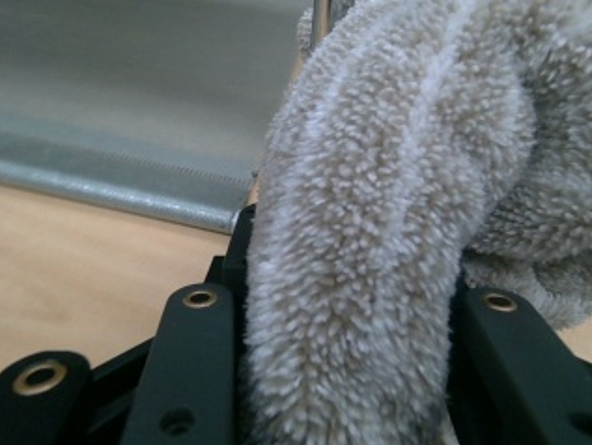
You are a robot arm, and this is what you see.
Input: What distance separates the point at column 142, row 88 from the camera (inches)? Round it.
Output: The point at column 142, row 88 sits about 9 inches away.
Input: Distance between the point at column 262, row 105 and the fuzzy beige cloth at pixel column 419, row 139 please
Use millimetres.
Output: ~162 millimetres
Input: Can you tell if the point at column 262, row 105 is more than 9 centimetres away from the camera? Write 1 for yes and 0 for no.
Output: 1
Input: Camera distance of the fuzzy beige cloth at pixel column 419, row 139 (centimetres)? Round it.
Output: 7 centimetres or so.
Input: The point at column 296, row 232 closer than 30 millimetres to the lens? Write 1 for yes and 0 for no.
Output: 0
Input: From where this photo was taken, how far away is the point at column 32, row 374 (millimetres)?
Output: Approximately 59 millimetres.
